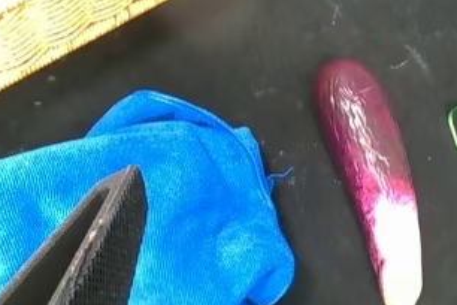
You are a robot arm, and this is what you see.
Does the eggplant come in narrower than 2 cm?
No

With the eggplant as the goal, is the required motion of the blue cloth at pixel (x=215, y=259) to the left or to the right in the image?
Right

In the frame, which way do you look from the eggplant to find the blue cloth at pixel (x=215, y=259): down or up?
Down

